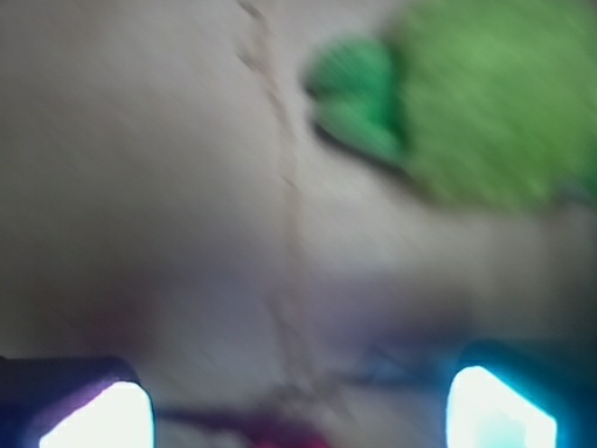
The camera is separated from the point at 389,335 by ninety-seven millimetres.
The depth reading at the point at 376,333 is ninety-seven millimetres.
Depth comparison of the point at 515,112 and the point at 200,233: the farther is the point at 200,233.
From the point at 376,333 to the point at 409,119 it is fifty-three millimetres.
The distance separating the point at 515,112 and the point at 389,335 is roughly fifty-eight millimetres.
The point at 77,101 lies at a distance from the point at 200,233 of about forty-two millimetres.
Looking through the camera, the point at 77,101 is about eighty-seven millimetres away.
